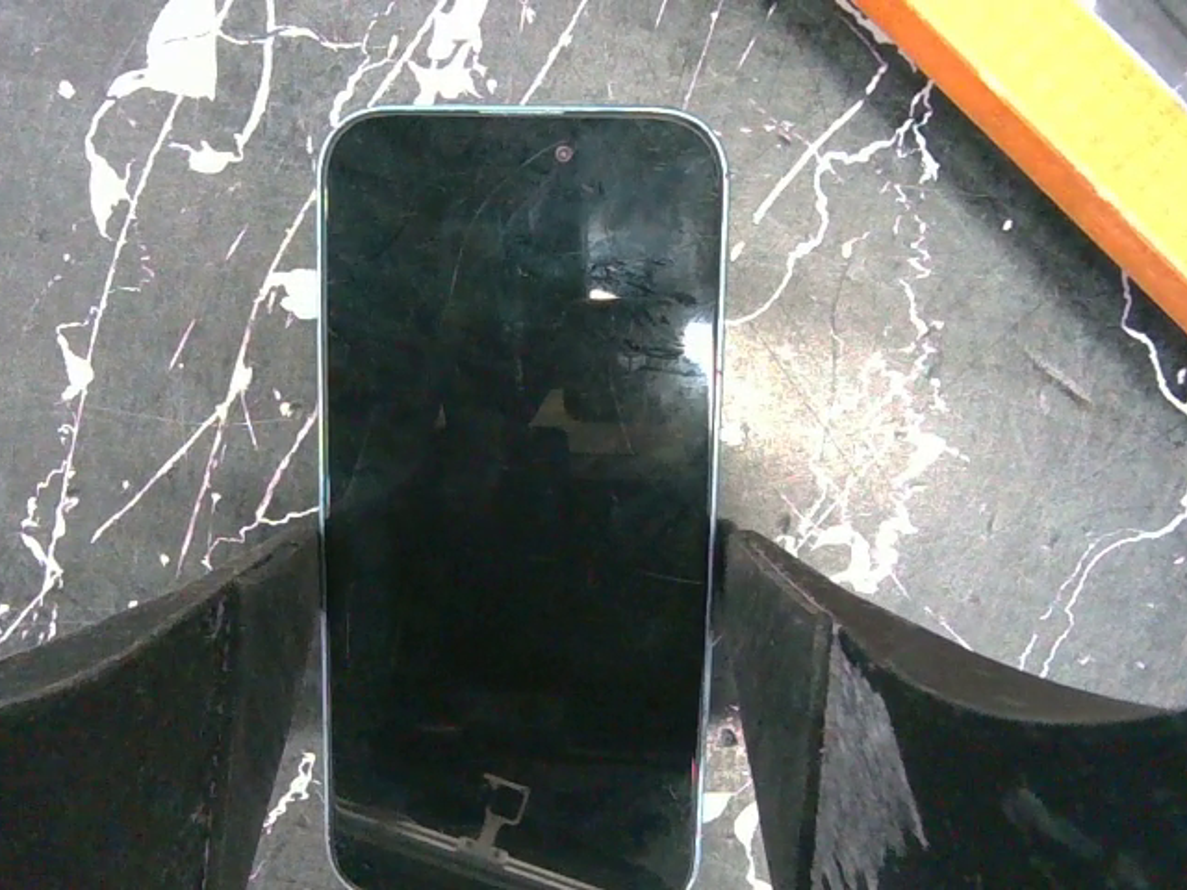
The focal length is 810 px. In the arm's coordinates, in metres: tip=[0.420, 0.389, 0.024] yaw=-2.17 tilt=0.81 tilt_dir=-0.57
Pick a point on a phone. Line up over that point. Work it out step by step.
Phone: at (525, 445)
Going straight down, the gripper lands at: (517, 548)
Offset right in the image ≈ 0.002 m
Offset up in the image ≈ 0.020 m
Image right, in the arm's axes = (cos(yaw), sin(yaw)) = (cos(-2.17), sin(-2.17)) = (-0.564, -0.826)
Image up, in the arm's axes = (-sin(yaw), cos(yaw)) = (0.826, -0.564)
Move = offset right × image right + offset up × image up = 0.002 × (-0.564, -0.826) + 0.020 × (0.826, -0.564) = (0.015, -0.013) m
New position = tip + move = (0.420, 0.389) + (0.015, -0.013) = (0.435, 0.376) m
Length of the move = √(0.015² + (-0.013)²) = 0.01985 m
Already lined up (within 0.02 m)? 0.01985 < 0.02, so yes
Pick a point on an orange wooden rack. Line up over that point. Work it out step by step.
Orange wooden rack: at (1143, 203)
Going straight down, the gripper lands at: (517, 548)
Offset right in the image ≈ 0.098 m
Offset up in the image ≈ 0.057 m
Image right, in the arm's axes = (cos(yaw), sin(yaw)) = (cos(-2.17), sin(-2.17)) = (-0.564, -0.826)
Image up, in the arm's axes = (-sin(yaw), cos(yaw)) = (0.826, -0.564)
Move = offset right × image right + offset up × image up = 0.098 × (-0.564, -0.826) + 0.057 × (0.826, -0.564) = (-0.008, -0.113) m
New position = tip + move = (0.420, 0.389) + (-0.008, -0.113) = (0.412, 0.276) m
Length of the move = √((-0.008)² + (-0.113)²) = 0.113 m
Already lined up (within 0.02 m)? 0.113 ≥ 0.02, so no
